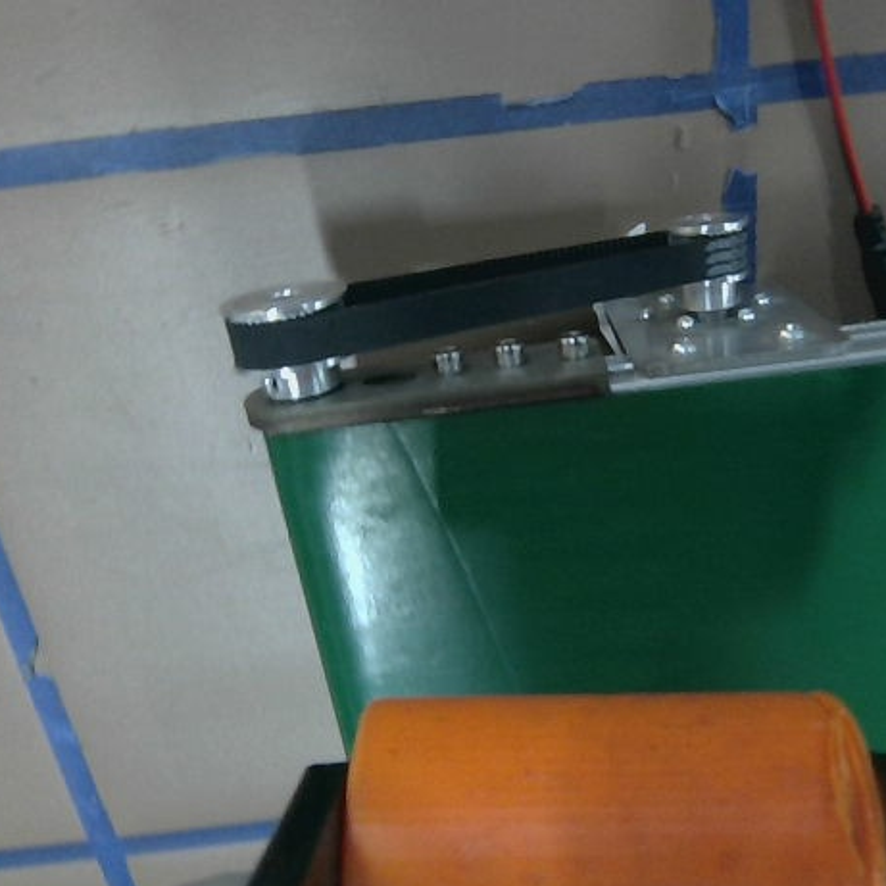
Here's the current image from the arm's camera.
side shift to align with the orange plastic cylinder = left 0.8 cm
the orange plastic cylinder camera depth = 13.1 cm
